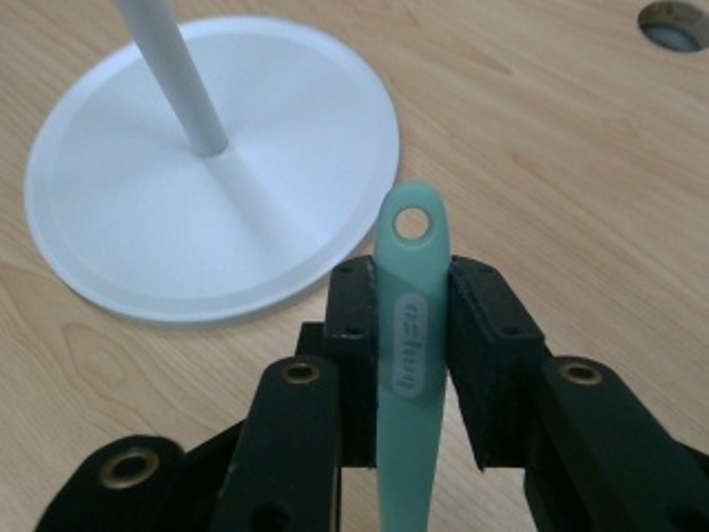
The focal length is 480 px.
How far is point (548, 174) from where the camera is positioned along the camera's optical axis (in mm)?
266

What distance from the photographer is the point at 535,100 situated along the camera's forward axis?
28.8 cm

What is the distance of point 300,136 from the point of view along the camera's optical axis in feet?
0.890

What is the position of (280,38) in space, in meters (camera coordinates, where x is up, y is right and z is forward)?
(0.143, -0.046, 0.304)

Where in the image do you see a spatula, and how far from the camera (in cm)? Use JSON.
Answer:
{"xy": [410, 333], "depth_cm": 10.4}

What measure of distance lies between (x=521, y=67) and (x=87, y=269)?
27.7 centimetres

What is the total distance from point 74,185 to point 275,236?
0.117 m

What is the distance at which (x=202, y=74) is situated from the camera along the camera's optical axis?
11.62 inches

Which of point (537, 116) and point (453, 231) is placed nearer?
point (453, 231)

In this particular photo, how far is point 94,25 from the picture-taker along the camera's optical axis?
1.103 feet

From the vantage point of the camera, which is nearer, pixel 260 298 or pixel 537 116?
pixel 260 298

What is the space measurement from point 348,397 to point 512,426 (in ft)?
0.089

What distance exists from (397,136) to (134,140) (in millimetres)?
149

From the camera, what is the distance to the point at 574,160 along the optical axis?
0.269 meters

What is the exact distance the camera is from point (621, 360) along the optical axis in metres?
0.220

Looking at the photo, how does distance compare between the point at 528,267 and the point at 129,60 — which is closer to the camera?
the point at 528,267

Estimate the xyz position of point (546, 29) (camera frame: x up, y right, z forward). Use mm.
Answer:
(157, 127, 313)

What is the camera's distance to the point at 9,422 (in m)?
0.223
